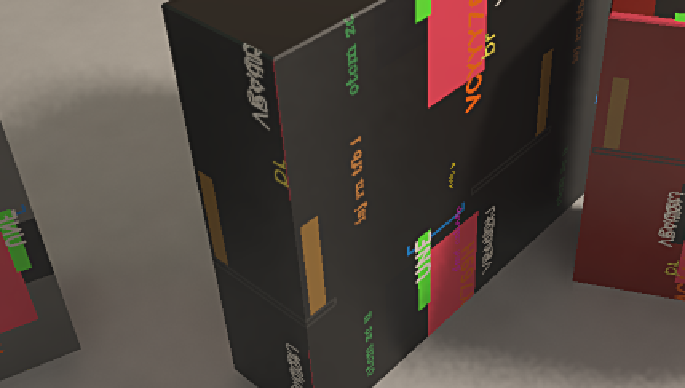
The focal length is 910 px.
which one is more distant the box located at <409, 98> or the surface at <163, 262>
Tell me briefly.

The surface at <163, 262>, I'd say.

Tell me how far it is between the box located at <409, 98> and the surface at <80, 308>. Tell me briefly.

Roughly 8.8 inches in a straight line.

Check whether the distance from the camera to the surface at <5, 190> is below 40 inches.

Yep

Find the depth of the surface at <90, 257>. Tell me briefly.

The surface at <90, 257> sits about 19.8 inches away.

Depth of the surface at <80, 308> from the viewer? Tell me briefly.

Its depth is about 18.6 inches.

